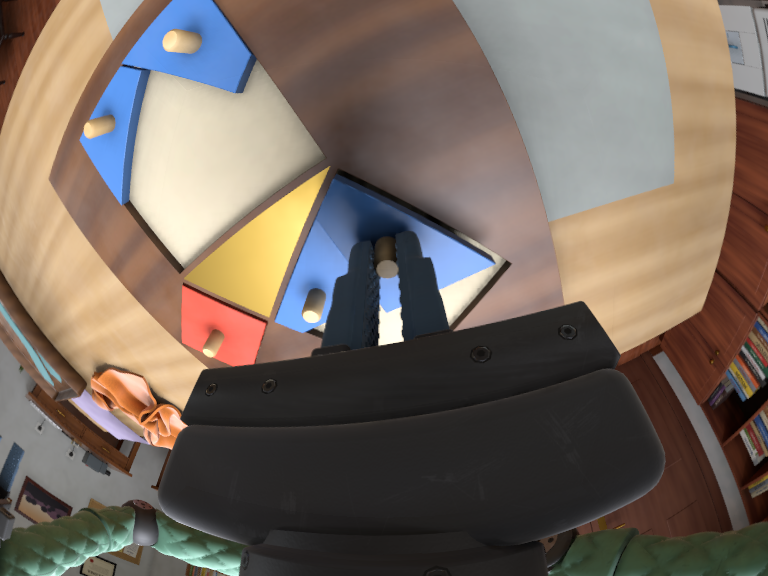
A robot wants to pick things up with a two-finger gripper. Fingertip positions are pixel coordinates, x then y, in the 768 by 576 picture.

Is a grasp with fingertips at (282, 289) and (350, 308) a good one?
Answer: Yes

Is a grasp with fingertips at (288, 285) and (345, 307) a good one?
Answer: Yes

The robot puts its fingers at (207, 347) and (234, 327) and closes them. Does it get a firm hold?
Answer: Yes

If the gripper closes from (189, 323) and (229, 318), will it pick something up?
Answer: No

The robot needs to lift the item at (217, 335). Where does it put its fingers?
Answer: [[197, 337], [238, 334]]

